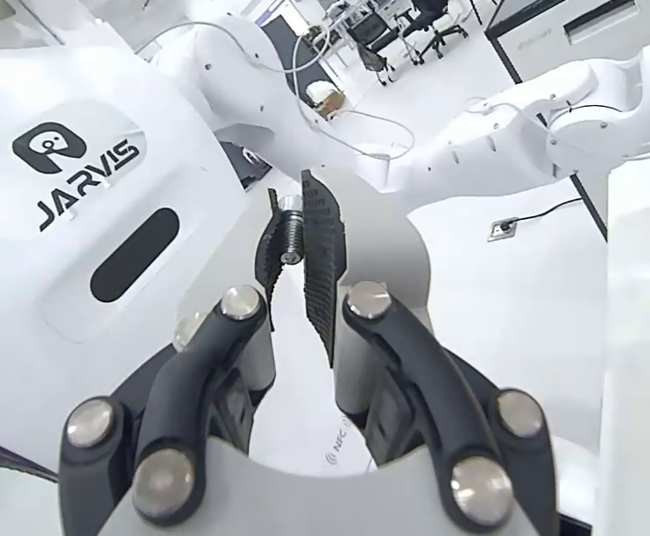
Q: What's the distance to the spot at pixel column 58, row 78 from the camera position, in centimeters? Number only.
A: 26
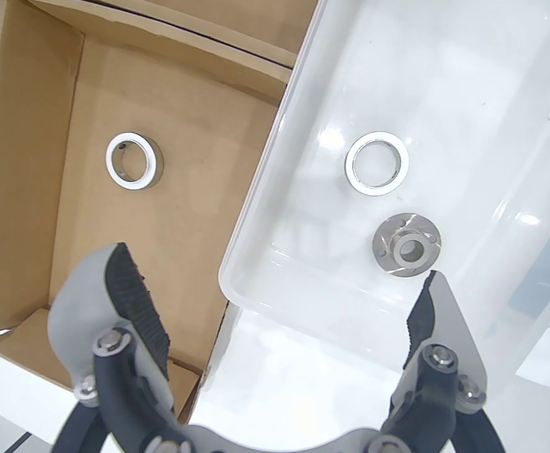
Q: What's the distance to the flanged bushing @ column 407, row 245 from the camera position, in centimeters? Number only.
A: 24
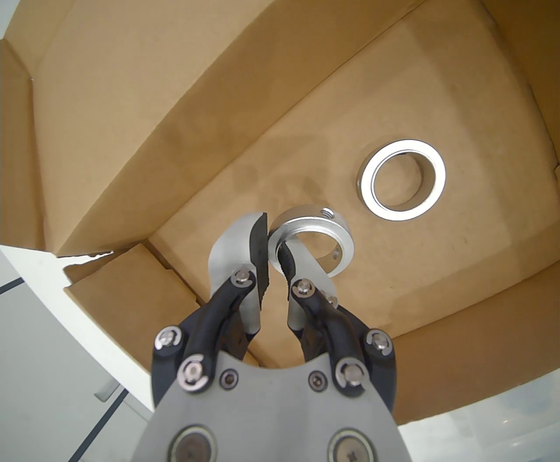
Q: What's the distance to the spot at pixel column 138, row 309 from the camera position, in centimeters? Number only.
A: 16
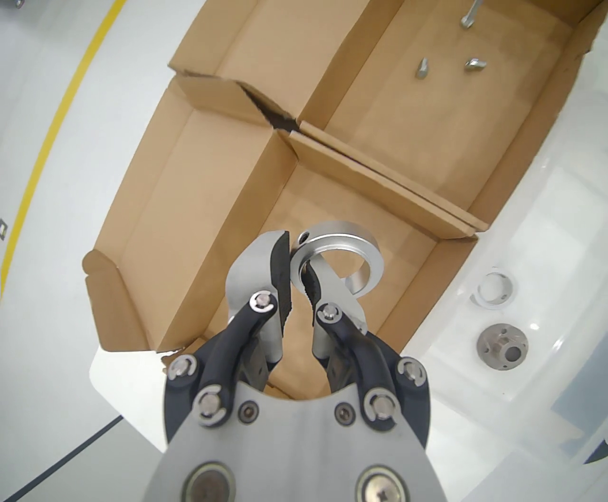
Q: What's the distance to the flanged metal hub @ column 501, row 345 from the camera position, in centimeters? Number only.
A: 24
